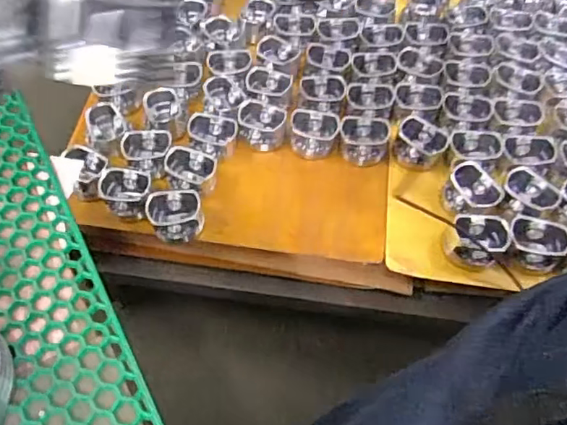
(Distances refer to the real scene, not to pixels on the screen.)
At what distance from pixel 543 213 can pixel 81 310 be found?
0.680m

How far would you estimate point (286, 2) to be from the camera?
1.009 m

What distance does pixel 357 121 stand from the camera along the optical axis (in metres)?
0.860

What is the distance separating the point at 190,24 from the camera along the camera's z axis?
38.21 inches

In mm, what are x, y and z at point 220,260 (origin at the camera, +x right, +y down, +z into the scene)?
(-97, 73, 815)

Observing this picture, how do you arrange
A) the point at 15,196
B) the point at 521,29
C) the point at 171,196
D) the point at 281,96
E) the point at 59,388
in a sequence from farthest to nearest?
the point at 521,29
the point at 281,96
the point at 171,196
the point at 15,196
the point at 59,388

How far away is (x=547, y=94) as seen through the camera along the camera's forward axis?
35.72 inches

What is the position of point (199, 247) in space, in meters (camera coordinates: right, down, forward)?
(-0.129, 0.054, 0.816)

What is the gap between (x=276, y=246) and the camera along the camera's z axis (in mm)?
777

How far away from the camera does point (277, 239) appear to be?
2.567 ft

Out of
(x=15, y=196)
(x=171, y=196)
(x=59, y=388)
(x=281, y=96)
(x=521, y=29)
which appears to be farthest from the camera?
(x=521, y=29)

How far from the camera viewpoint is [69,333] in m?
0.262

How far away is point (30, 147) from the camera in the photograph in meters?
0.326

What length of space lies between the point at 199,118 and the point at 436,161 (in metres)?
0.378

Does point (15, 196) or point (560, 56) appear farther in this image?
point (560, 56)

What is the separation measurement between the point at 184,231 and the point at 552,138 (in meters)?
0.575

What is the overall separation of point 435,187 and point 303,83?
0.274m

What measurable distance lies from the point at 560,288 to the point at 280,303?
1.509 feet

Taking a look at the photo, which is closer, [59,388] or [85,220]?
[59,388]

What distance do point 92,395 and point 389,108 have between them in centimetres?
73.8

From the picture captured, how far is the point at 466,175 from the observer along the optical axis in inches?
31.90

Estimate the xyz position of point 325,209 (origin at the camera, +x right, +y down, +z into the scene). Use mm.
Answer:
(64, -5, 820)

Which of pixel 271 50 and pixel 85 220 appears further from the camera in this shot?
pixel 271 50
